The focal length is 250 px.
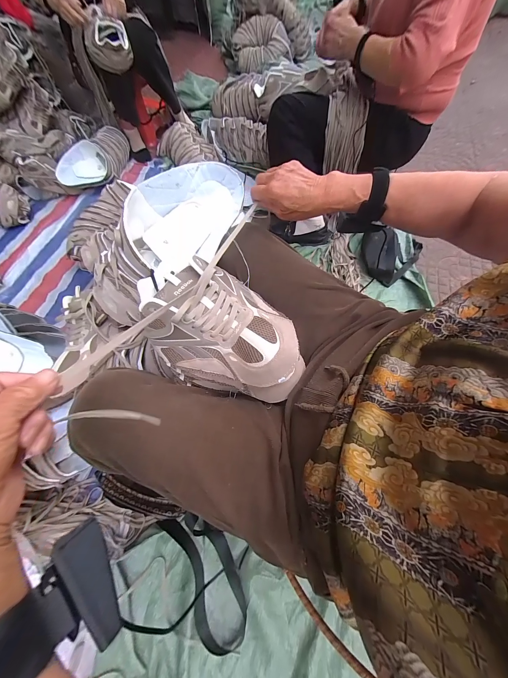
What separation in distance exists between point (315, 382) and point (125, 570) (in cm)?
64.8

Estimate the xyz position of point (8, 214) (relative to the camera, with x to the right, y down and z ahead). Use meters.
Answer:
(-1.057, -0.538, 1.066)

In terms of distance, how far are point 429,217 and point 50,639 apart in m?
0.536

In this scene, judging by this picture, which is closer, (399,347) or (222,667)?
(399,347)

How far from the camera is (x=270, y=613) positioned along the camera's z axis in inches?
20.76

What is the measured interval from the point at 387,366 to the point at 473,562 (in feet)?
0.457

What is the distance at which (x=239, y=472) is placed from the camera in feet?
1.003

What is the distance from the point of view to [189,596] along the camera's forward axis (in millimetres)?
544

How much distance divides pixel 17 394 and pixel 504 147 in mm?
2164

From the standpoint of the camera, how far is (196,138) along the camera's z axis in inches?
45.76

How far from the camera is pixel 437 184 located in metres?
0.327

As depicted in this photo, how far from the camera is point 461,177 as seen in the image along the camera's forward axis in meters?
0.318

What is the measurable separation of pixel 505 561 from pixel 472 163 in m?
1.897

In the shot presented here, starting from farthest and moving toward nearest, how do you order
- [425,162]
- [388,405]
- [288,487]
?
1. [425,162]
2. [288,487]
3. [388,405]

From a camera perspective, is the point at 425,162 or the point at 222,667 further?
the point at 425,162

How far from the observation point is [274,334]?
33.3cm

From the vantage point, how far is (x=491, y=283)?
0.715 feet

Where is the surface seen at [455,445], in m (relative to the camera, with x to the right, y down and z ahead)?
(0.135, 0.071, 0.166)

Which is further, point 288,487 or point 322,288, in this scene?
point 322,288

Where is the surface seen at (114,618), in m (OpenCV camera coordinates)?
(-0.095, 0.190, 0.168)

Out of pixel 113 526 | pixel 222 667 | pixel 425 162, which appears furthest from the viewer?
pixel 425 162

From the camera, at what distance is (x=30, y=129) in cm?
119.2

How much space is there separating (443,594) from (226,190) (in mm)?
575
